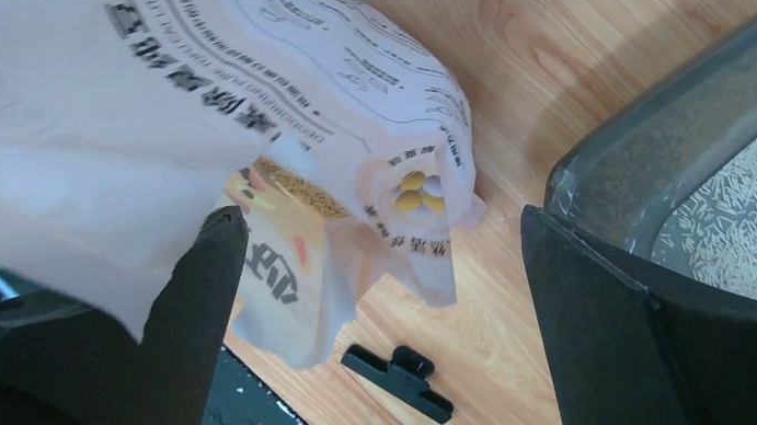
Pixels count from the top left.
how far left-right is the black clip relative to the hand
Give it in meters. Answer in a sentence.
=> That's 0.019 m to the right.
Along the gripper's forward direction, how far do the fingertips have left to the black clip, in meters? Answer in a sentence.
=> It's 0.027 m.
